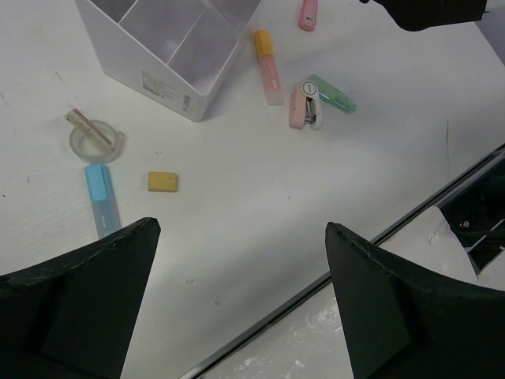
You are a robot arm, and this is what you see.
The left-right offset of the organiser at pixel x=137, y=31 with respect to the end effector is 11.5 cm to the left.
The left-right offset of the blue highlighter with respect to the end effector is 16.3 cm to the left.
Ignoring sideways offset, the blue highlighter is ahead of the fingertips along the approach axis by 13.4 cm.
